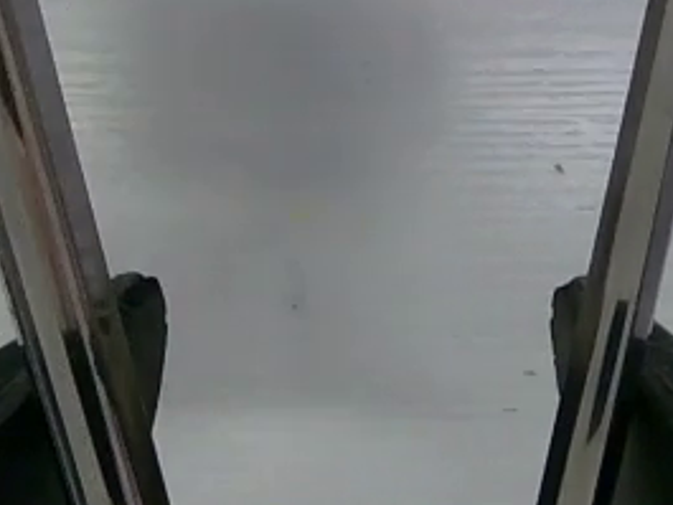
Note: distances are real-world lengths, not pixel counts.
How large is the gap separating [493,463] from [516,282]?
0.158 ft

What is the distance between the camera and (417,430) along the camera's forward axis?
9.22 inches

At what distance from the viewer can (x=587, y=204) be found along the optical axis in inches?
8.38

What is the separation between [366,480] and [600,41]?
4.53 inches

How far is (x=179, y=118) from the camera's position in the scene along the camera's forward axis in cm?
19.8

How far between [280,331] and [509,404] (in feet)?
0.19

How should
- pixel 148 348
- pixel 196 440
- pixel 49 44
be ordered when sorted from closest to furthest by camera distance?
pixel 148 348 < pixel 49 44 < pixel 196 440

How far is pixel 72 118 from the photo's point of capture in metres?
0.20

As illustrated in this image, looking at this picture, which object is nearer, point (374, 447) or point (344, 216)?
point (344, 216)

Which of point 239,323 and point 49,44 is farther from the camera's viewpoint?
point 239,323

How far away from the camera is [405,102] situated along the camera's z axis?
200mm

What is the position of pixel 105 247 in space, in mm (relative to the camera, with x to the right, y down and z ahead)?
(-47, -1, 208)

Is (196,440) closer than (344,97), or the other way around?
(344,97)

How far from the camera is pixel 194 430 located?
22.9cm

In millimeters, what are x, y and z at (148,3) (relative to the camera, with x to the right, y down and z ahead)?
(-36, -47, 188)

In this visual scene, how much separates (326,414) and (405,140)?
6.8cm

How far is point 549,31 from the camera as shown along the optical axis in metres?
0.20

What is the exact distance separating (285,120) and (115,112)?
3.3 centimetres

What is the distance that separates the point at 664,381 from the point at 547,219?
11.9 cm

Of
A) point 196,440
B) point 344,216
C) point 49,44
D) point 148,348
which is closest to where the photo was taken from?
point 148,348

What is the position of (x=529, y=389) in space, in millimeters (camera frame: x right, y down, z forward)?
(45, 32, 232)

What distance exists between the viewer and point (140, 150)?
200 mm

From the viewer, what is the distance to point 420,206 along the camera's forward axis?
8.27 inches
